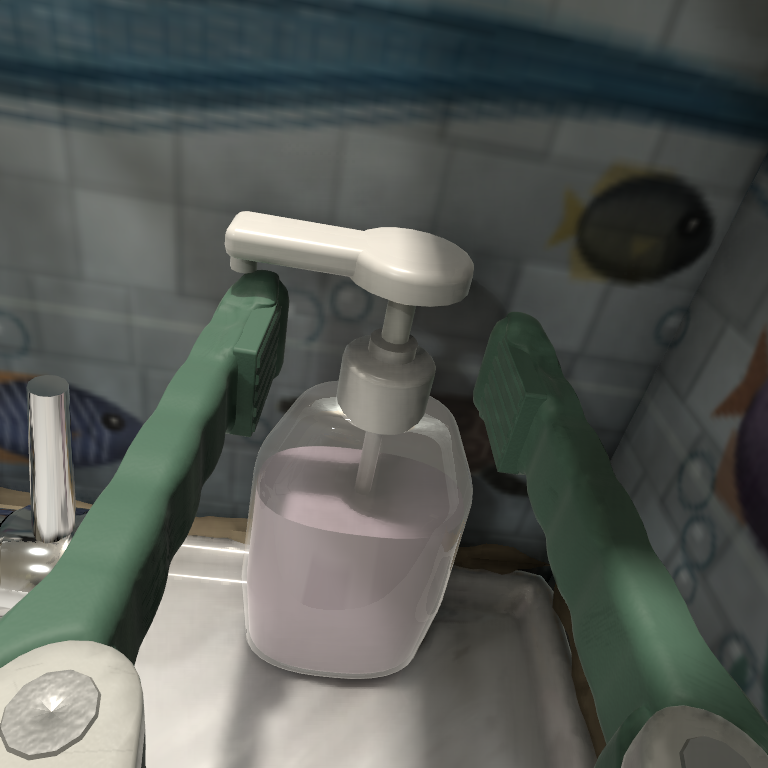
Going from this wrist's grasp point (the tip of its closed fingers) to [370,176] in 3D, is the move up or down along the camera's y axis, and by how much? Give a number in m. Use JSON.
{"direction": "up", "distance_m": 0.054}

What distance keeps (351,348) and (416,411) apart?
0.087ft

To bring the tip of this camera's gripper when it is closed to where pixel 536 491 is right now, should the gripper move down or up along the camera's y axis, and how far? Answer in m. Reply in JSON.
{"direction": "down", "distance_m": 0.036}

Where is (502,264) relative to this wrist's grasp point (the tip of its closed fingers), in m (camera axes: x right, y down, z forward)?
(0.041, -0.030, 0.029)

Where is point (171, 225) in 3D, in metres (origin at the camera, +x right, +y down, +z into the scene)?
(-0.070, -0.053, 0.197)

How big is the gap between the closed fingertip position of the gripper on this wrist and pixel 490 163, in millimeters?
67

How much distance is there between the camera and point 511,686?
247mm

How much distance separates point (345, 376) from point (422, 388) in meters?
0.02

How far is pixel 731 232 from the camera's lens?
0.646ft

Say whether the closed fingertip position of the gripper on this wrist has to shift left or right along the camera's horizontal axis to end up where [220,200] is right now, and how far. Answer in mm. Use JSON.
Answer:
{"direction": "left", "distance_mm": 53}

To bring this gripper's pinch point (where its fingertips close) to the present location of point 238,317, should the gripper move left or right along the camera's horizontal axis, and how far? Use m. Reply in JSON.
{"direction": "left", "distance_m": 0.037}

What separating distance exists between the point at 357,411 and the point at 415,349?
0.080 feet

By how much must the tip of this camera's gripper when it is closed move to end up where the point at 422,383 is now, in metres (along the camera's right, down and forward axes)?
(0.011, 0.011, -0.008)

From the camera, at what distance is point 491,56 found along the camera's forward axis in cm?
17.0

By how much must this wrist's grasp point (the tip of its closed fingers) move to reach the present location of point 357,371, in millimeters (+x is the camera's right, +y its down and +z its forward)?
(-8, 8, -10)

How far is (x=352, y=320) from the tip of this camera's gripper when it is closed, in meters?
0.04

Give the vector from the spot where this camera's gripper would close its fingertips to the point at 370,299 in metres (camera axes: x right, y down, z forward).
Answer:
(-0.005, -0.019, 0.036)

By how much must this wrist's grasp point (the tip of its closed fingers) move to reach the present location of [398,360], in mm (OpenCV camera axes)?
(4, 5, -8)

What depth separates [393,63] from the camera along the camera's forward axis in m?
0.17

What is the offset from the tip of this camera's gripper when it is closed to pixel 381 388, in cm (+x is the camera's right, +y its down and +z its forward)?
(-0.1, 1.3, -1.1)
